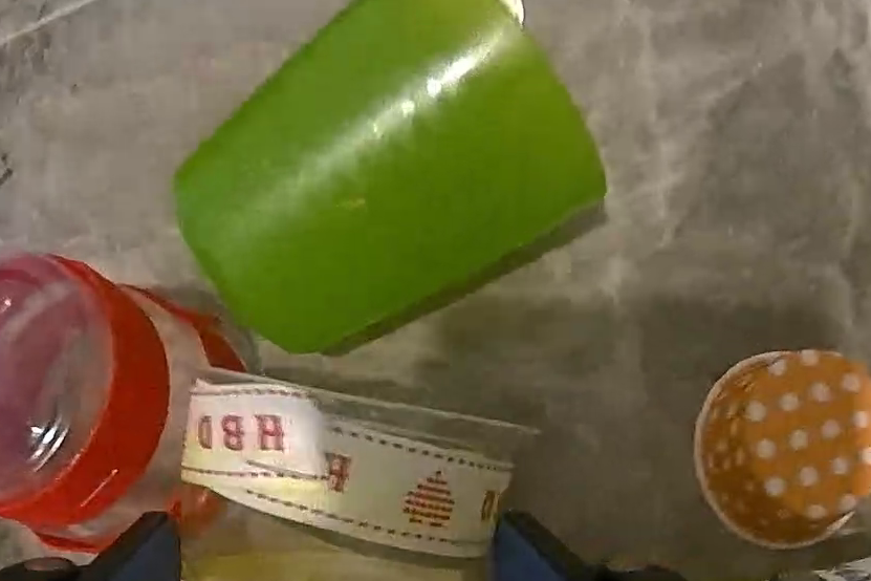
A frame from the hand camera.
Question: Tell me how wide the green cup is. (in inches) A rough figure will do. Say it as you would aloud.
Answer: Three inches.

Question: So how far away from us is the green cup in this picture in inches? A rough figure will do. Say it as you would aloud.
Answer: Six inches.

